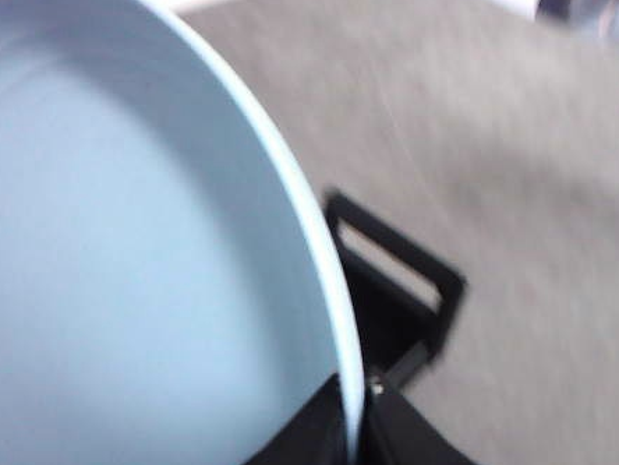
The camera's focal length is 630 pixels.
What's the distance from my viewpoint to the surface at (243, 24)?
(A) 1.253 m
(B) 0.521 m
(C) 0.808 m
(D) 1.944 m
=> (C)
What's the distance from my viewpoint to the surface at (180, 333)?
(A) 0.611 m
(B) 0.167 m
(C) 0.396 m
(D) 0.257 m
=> (B)
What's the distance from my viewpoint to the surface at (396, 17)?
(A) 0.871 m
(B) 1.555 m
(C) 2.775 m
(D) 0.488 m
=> (A)
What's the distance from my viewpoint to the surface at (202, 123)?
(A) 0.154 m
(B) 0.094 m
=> (A)
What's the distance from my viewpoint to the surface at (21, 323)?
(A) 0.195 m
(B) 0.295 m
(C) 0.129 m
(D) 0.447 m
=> (A)
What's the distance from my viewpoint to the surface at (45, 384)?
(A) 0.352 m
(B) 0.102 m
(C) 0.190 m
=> (C)
